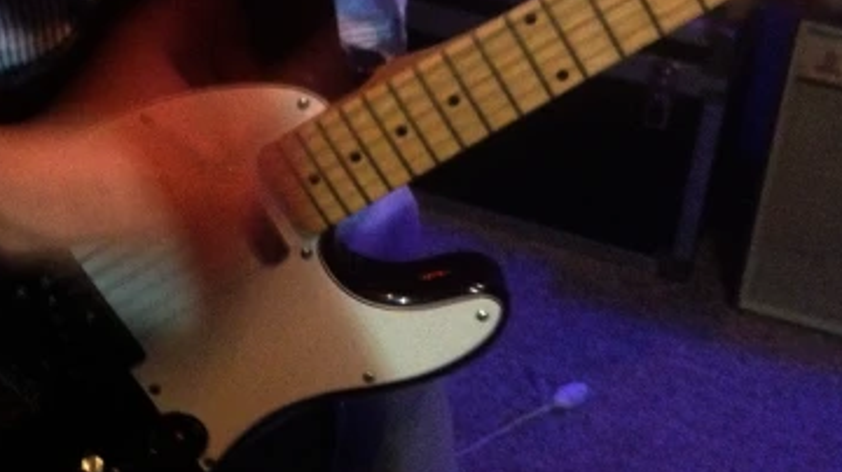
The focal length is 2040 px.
Operator: What's the camera depth reading for the guitar body at pixel (97,346)? Answer in meters. Reply in plain English.
Robot: 1.119 meters from the camera.
Operator: What's the camera depth reading for the white guitar pickguard at pixel (265,302)? Answer in meters. Reply in plain English.
Robot: 1.132 meters from the camera.
Operator: What's the camera depth reading for the spot at pixel (256,311)? Answer in meters. Reply in plain English.
Robot: 1.133 meters from the camera.
Operator: What's the camera depth reading for the spot at pixel (623,265)? Answer in meters. Reply in plain English.
Robot: 2.265 meters from the camera.
